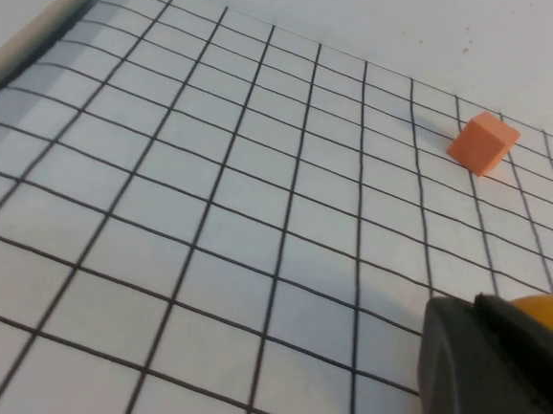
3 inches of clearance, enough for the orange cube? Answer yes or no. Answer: yes
